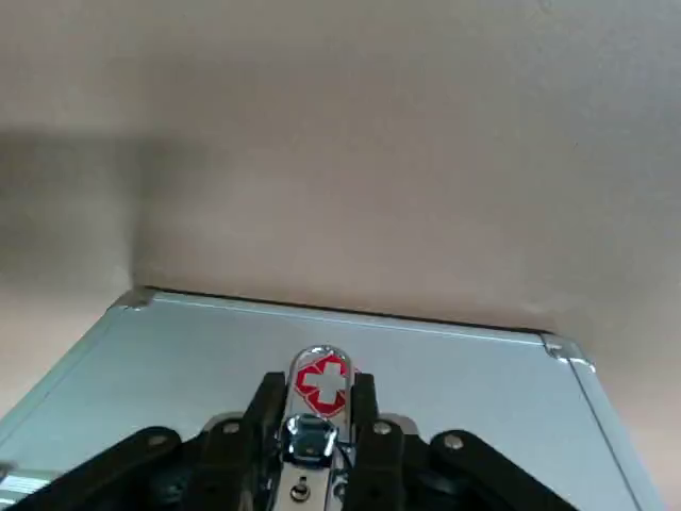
- the red-cross latch near (x=321, y=383) distance from fingertips (centimetres): 0.9
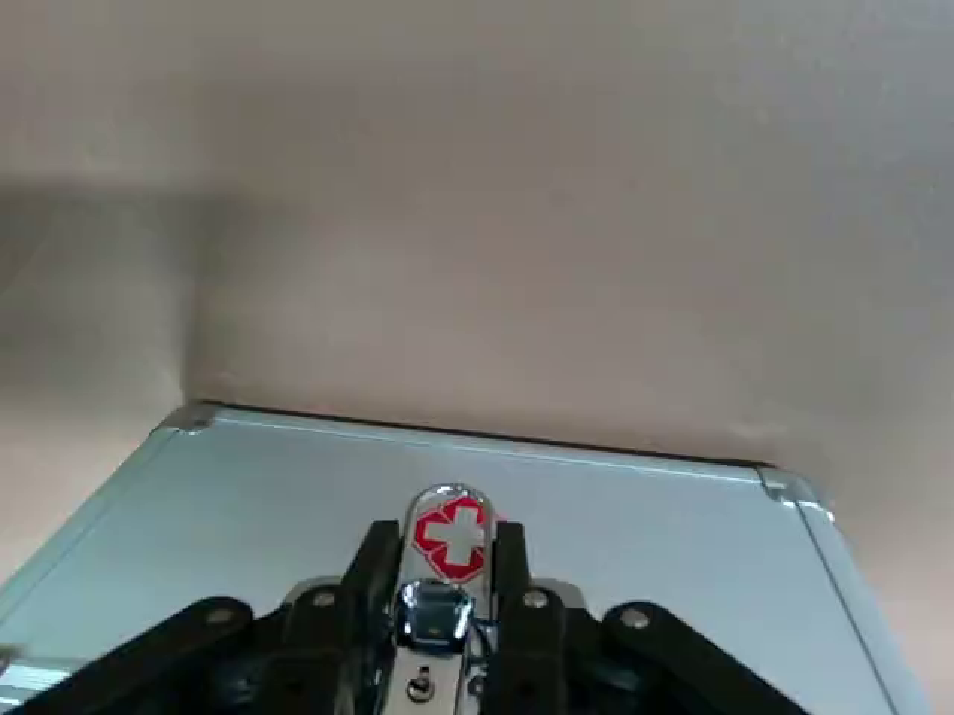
- the metal latch near (x=453, y=538) distance from fingertips (centimetres): 0.8
